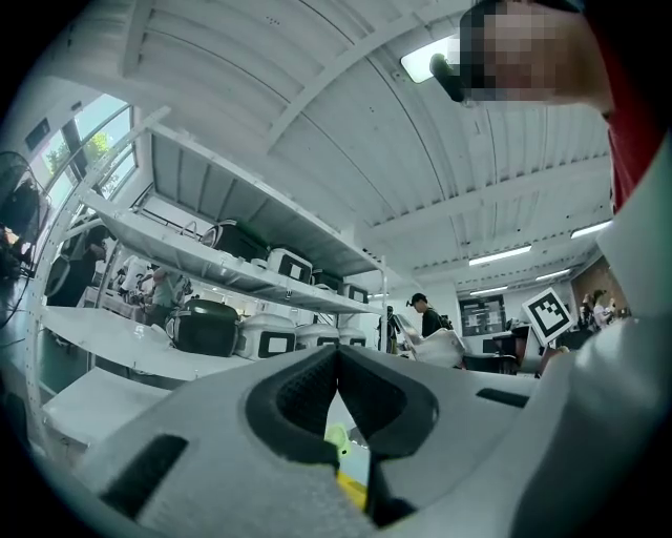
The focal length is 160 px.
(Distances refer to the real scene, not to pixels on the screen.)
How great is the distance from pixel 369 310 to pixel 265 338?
765 mm

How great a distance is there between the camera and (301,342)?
3.191ft

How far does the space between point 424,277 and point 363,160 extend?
370.5cm

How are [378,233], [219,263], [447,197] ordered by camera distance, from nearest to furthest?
[219,263] < [447,197] < [378,233]

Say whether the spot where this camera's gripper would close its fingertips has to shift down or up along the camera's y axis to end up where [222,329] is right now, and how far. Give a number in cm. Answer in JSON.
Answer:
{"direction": "down", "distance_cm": 23.9}

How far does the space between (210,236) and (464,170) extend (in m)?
2.41

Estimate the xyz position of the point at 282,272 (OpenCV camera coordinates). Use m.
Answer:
(-0.295, 0.029, 0.862)

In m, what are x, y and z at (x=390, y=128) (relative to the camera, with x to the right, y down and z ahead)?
(0.513, -1.307, 1.155)

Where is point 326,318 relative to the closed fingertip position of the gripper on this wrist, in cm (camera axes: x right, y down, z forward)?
(-24.3, 122.8, 370.7)

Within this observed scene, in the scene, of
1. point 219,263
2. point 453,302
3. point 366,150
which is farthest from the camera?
point 453,302

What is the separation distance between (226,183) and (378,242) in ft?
8.32

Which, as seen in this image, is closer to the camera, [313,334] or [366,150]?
[313,334]

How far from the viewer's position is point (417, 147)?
1.27 metres

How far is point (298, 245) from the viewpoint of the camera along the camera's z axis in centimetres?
125.0

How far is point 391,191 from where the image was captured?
73.74 inches

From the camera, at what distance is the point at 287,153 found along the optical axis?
148.9 cm

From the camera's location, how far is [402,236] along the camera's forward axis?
2.74m

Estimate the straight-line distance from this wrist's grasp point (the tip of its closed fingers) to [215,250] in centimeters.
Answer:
61.2

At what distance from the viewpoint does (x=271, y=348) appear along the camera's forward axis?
2.504 ft

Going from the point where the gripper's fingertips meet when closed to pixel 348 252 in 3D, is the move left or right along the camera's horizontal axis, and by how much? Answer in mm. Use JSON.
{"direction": "right", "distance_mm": 94}

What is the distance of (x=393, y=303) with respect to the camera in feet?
16.05

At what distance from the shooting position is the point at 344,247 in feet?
3.89

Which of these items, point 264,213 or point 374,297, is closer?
point 264,213

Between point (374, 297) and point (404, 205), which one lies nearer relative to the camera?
point (404, 205)

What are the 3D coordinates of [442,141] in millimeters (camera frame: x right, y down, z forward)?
(1058, -1250, 1129)

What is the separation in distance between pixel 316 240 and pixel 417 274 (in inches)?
138.73

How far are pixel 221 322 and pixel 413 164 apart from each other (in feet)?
7.04
